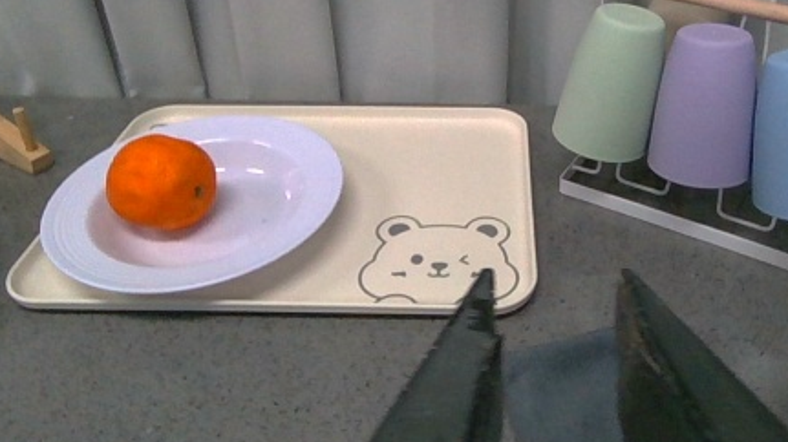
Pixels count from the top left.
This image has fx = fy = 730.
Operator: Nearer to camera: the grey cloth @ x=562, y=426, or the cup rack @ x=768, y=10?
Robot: That would be the grey cloth.
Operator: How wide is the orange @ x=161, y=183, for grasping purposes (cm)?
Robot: About 7.8 centimeters.
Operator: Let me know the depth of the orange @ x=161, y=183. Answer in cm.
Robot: The camera is 54.1 centimeters from the orange @ x=161, y=183.
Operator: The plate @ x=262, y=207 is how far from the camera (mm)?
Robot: Approximately 607 millimeters.
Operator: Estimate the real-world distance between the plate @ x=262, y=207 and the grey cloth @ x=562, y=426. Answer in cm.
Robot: About 31.5 centimeters.
